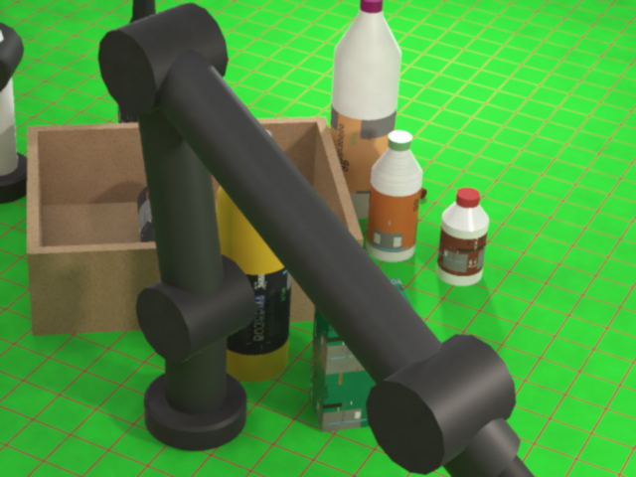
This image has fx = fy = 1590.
Query: How distant is the bottle at pixel (364, 98) from the spot at (38, 128) (feet)?
Result: 1.4
Query: Quick sanity check: the bottle at pixel (364, 98) more than 5 feet out from the camera? (yes/no)
Result: Yes
Query: How far off is the spot at (446, 224) from the spot at (529, 476) (feet)?
Result: 2.2
Query: I want the one farther from the camera, the spot at (488, 364) or the spot at (281, 342).
Result: spot at (281, 342)
Query: farther from camera: the spot at (38, 128) than the spot at (529, 476)? (yes/no)
Result: Yes
Query: What is the Euclidean distance between the spot at (463, 165) and the spot at (281, 342) (feet)?
Result: 1.8
Query: Can you tell if the spot at (463, 165) is more than 3.7 feet away from the camera? (yes/no)
Result: Yes
